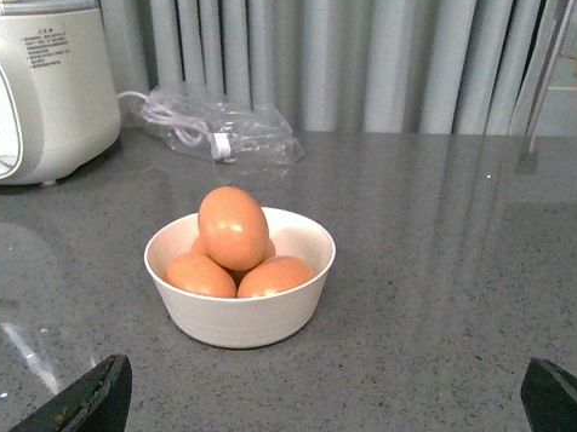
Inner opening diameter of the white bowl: 11.2 centimeters
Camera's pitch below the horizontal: 25 deg
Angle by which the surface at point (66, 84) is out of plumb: 1 deg
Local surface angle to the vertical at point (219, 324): 15 deg
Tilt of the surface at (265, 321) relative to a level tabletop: 74 deg
